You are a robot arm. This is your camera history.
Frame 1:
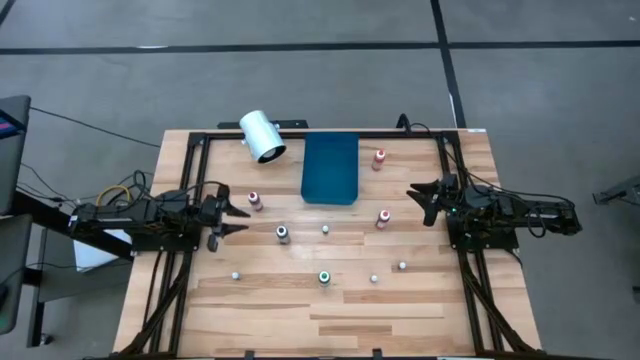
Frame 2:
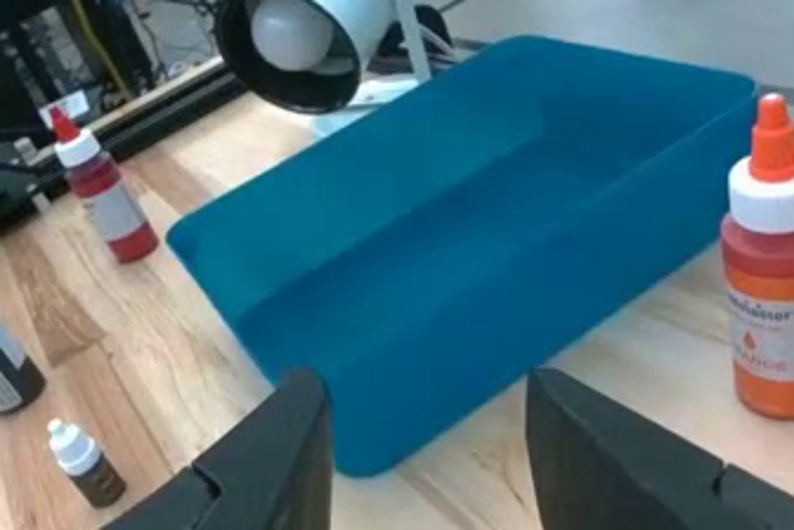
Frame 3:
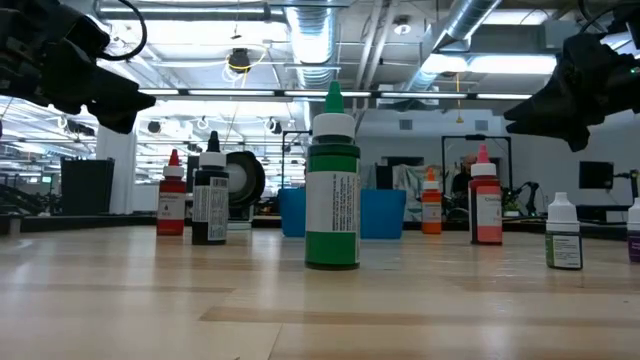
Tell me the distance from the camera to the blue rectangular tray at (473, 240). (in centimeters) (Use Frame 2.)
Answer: 43.5
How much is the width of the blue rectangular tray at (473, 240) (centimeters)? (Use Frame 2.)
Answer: 26.4
